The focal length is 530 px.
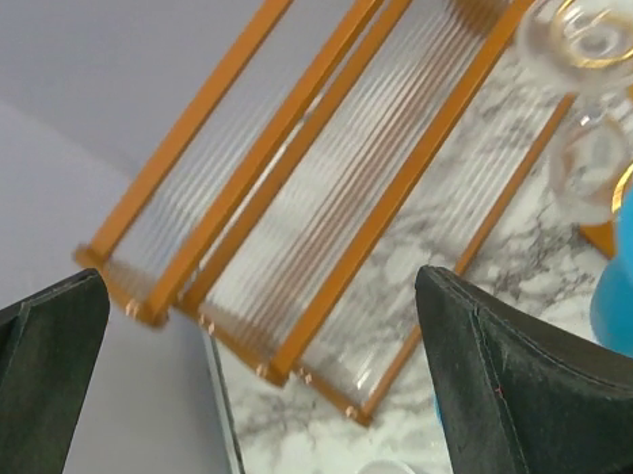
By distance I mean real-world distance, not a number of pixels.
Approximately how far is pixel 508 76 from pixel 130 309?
0.531 m

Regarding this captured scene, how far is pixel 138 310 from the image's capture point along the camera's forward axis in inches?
14.28

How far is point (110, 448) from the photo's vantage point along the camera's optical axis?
0.508 meters

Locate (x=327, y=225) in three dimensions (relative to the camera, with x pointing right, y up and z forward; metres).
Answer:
(0.013, 0.015, 0.684)

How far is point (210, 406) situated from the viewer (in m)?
0.683

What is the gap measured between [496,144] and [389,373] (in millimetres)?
294

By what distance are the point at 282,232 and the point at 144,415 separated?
0.280m

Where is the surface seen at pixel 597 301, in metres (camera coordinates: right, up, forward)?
(0.173, -0.039, 0.338)

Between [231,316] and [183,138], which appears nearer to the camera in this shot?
[183,138]

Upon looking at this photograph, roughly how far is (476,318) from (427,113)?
0.605 metres

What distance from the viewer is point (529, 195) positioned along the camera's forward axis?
59.6 cm

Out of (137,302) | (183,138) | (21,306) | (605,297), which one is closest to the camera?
(21,306)

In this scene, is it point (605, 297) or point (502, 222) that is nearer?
point (605, 297)

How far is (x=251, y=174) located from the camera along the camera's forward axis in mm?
384

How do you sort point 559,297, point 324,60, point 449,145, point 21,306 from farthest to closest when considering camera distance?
point 449,145 > point 559,297 > point 324,60 > point 21,306

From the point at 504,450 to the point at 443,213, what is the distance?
21.59 inches

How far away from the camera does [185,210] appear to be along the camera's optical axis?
1.522 feet

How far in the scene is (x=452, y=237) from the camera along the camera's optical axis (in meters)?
0.615

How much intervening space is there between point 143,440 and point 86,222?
0.264m

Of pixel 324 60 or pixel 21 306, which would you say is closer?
pixel 21 306

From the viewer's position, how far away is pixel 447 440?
5.08 inches

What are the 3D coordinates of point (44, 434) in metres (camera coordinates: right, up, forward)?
(-0.056, -0.041, 0.108)

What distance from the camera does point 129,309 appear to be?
0.364 m
